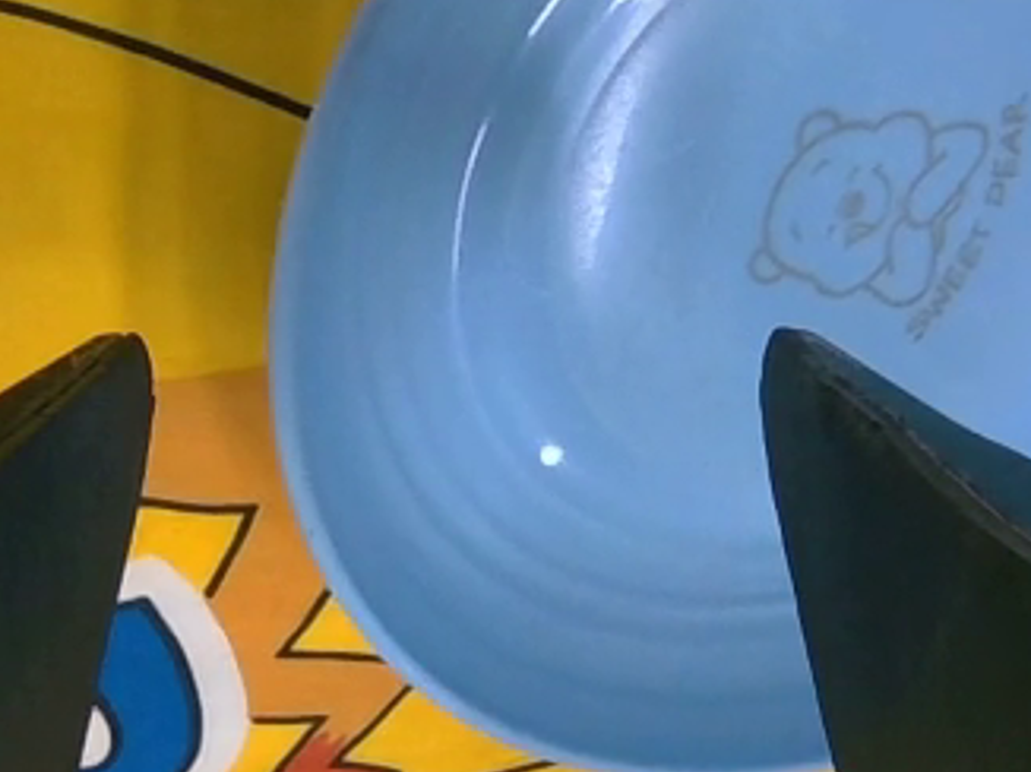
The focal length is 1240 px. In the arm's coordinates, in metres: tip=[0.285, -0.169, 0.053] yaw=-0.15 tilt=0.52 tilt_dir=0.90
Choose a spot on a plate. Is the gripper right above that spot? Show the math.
Plate: at (839, 147)
Spot straight below the gripper: (405, 279)
Gap right in the image ≈ 0.072 m
Gap up in the image ≈ 0.008 m
Image right, in the arm's axes = (cos(yaw), sin(yaw)) = (cos(-0.15), sin(-0.15)) = (0.989, -0.149)
Image up, in the arm's axes = (-sin(yaw), cos(yaw)) = (0.149, 0.989)
Move = gap right * image right + gap up * image up = 0.072 * (0.989, -0.149) + 0.008 * (0.149, 0.989) = (0.072, -0.003) m
Target = tip + move = (0.285, -0.169) + (0.072, -0.003) = (0.357, -0.172) m
Distance to move = sqrt(0.072^2 + (-0.003)^2) = 0.072 m
Lined up (within 0.02 m)? 0.072 >= 0.02, so no
